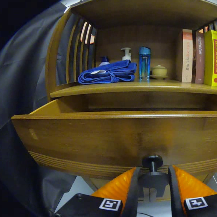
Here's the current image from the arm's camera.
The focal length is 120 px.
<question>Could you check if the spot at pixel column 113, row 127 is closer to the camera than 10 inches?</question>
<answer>Yes.</answer>
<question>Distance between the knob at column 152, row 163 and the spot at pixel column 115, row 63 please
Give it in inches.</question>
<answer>~15.5 inches.</answer>
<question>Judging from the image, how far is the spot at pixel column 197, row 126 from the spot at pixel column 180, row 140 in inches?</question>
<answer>~1.0 inches.</answer>
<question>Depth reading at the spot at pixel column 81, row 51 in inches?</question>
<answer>~18.1 inches.</answer>
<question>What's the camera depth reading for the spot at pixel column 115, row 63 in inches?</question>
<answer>~16.2 inches.</answer>
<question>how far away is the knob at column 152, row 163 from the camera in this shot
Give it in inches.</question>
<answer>~4.6 inches.</answer>
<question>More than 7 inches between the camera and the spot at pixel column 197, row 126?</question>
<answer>No.</answer>
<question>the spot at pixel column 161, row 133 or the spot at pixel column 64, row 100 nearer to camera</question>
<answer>The spot at pixel column 161, row 133.</answer>
